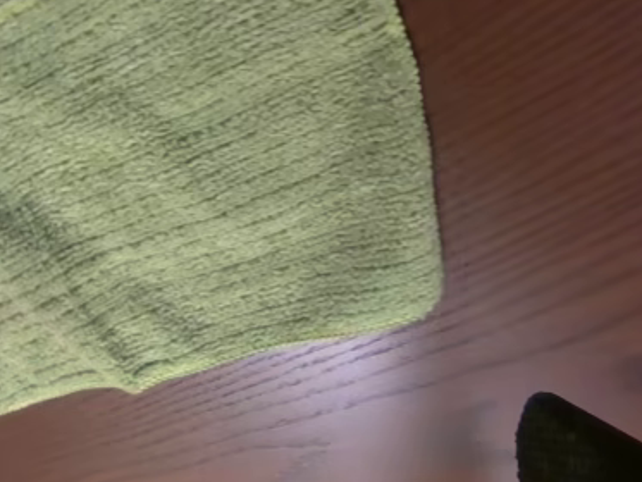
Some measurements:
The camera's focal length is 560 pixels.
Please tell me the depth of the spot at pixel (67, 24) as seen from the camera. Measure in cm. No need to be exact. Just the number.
17
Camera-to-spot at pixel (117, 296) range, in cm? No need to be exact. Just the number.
22
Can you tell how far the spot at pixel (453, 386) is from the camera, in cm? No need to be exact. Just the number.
23
